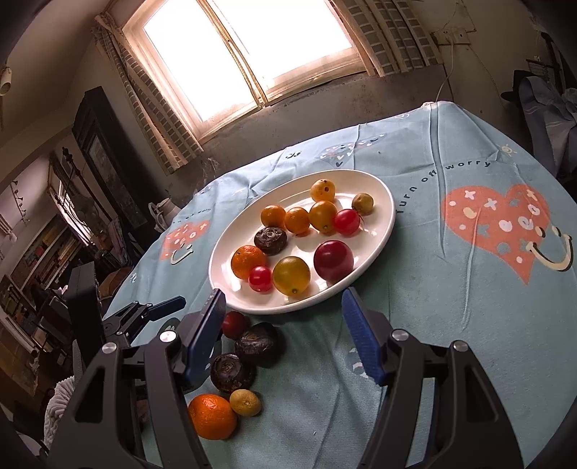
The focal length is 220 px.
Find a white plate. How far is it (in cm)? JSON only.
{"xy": [365, 245], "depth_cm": 22.9}
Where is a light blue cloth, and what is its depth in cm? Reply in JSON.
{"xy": [439, 285], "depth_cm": 14.8}
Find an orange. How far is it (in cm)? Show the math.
Pixel: (247, 256)
Endpoints: (232, 272), (260, 250)
Size in pixels = sqrt((260 - 232)**2 + (272 - 250)**2) = 36 px
Actual size ~ 4.4 cm
Depth = focal length * actual size / size in pixels = 220 * 4.4 / 36 = 26.9 cm
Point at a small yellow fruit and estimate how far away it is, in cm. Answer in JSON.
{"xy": [245, 403], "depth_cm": 14.1}
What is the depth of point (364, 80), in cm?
77.5
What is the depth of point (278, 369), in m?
0.172
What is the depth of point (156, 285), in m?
0.385
